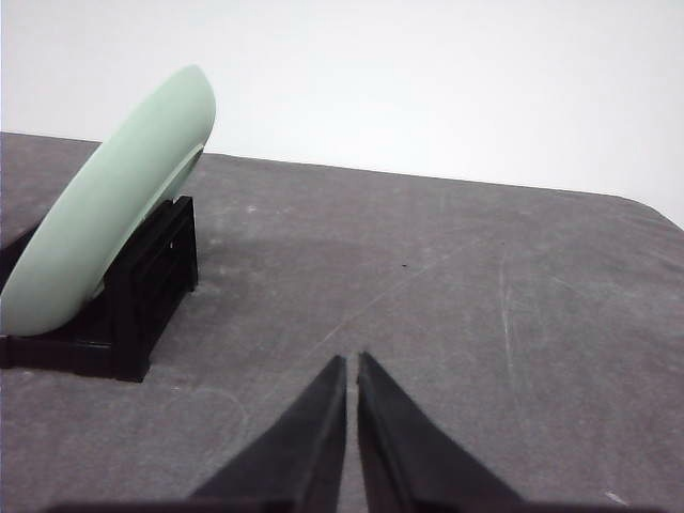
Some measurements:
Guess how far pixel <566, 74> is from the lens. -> 65.2 centimeters
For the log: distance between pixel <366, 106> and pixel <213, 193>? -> 25.2 centimeters
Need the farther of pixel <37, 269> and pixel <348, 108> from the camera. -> pixel <348, 108>
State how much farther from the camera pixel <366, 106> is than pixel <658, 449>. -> 38.7 centimeters
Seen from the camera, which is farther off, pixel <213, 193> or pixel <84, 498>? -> pixel <213, 193>
